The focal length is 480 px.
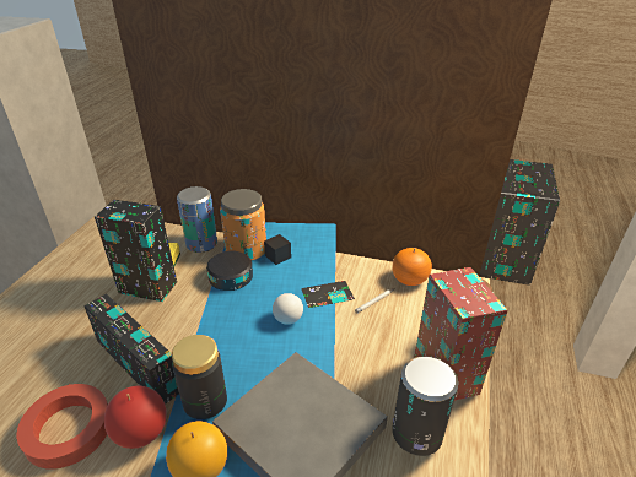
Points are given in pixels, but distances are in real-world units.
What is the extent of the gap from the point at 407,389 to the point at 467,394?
0.17 metres

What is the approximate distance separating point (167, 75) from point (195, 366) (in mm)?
782

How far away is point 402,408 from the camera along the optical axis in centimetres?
59.4

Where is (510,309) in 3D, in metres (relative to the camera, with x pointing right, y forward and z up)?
(0.812, 2.096, -0.304)

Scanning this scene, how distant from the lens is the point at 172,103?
1160 mm

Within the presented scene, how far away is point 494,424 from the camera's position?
1.64 m

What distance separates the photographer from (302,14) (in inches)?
38.05

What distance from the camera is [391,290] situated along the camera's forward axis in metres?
0.88

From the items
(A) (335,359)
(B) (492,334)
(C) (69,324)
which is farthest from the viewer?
(C) (69,324)

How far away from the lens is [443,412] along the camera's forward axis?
57.2 cm

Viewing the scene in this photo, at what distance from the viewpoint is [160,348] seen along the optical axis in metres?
0.66

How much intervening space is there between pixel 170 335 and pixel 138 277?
124 millimetres

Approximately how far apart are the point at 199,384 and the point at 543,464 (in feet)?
4.44

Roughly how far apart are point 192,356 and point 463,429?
376 millimetres

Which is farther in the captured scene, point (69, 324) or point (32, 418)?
point (69, 324)

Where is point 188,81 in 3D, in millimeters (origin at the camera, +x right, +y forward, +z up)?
(-303, 1116, 366)

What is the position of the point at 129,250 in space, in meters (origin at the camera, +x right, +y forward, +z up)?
(-0.319, 0.799, -0.021)

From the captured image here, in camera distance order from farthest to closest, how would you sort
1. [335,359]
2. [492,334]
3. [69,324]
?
[69,324], [335,359], [492,334]

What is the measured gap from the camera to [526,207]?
202.1 cm

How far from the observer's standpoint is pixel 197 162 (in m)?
1.24

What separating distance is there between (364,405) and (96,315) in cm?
41.5

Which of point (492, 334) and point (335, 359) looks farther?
point (335, 359)
